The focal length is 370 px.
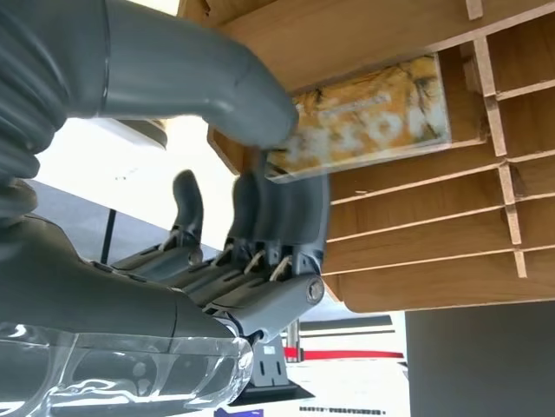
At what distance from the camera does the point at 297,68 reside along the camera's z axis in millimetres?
136

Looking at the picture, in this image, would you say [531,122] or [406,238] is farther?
[406,238]

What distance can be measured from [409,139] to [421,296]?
0.394 ft

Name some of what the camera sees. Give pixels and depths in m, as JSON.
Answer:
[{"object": "room key", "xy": [372, 115], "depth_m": 0.117}]

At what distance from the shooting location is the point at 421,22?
0.12 m

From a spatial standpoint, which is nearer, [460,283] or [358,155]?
[358,155]

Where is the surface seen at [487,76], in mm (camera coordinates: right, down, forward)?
(67, -42, 115)

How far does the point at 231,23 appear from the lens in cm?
16.5

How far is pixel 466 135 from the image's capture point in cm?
13.5

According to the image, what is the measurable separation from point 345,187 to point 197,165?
0.20 metres

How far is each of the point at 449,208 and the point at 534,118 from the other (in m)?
0.05

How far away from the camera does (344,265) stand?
20.2 centimetres

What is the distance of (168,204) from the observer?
0.42 meters

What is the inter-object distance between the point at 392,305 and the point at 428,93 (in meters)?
0.13

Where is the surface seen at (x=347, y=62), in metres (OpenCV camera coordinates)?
(0.024, -0.049, 0.125)

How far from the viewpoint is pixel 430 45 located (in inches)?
4.39

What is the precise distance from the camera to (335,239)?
7.38 inches
